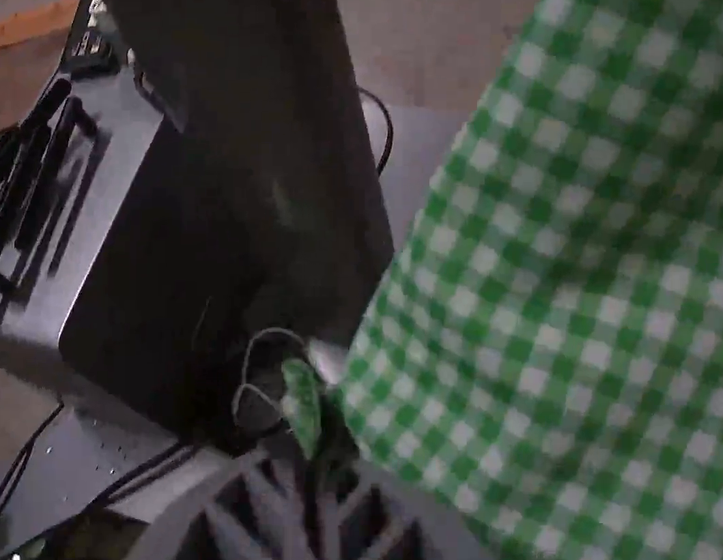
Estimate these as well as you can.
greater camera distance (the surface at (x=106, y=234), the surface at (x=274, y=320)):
the surface at (x=274, y=320)
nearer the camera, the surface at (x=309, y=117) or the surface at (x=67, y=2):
the surface at (x=309, y=117)
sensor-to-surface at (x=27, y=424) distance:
80.8 cm
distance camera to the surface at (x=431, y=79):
95.8 cm
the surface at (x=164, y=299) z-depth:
55.7 cm
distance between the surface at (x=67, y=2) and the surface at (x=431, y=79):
63.1 cm
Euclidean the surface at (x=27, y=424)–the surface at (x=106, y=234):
46.6 cm
